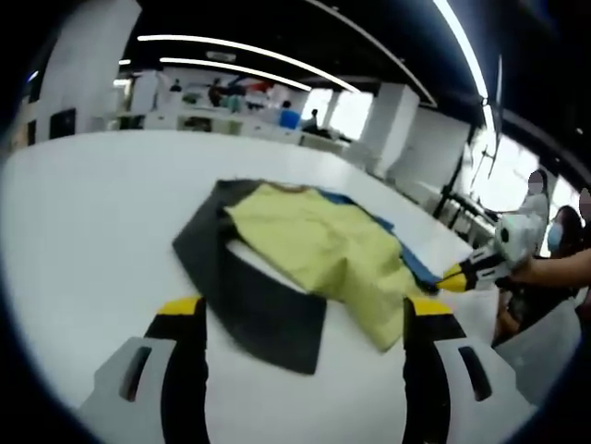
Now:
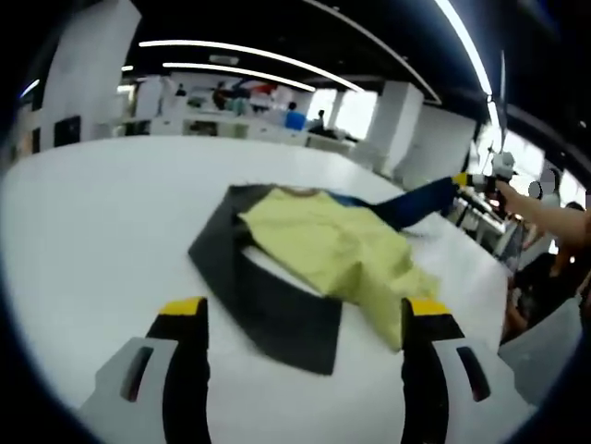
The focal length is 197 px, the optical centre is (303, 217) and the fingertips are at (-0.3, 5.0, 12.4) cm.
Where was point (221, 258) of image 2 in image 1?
[204, 252]
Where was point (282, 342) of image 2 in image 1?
[264, 340]
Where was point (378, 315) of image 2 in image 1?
[364, 314]
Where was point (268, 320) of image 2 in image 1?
[252, 318]
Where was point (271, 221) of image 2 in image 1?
[258, 216]
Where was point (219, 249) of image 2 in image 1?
[203, 243]
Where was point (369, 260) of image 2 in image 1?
[357, 257]
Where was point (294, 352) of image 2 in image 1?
[277, 350]
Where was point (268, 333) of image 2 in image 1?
[252, 331]
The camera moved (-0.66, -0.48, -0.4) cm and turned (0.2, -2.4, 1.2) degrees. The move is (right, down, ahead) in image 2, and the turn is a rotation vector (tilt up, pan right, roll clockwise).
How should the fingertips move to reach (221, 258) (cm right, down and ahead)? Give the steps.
Match in image 1: (204, 252)
Lens distortion: small
Without the rotation = (204, 252) rotated by (-0.2, 2.4, -1.2) degrees = (215, 254)
Parallax in x = 215 − 221 = -6 px, too small to triangulate
Depth ≈ 19.8 cm
Right of the camera ≈ -9.0 cm
Down from the camera ≈ 4.5 cm
Offset = (right, down, depth) − fingertips = (-9.0, 4.5, 19.8) − (-0.3, 5.0, 12.4) = (-8.7, -0.5, 7.4) cm
Between the fingers? no
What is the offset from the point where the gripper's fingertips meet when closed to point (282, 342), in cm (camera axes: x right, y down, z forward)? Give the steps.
Match in image 1: (264, 340)
Lens distortion: too large to triangulate
Depth ≈ 14.4 cm
Right of the camera ≈ -1.8 cm
Down from the camera ≈ 10.8 cm
Offset = (right, down, depth) − fingertips = (-1.8, 10.8, 14.4) − (-0.3, 5.0, 12.4) = (-1.5, 5.8, 2.0) cm
Between the fingers? no
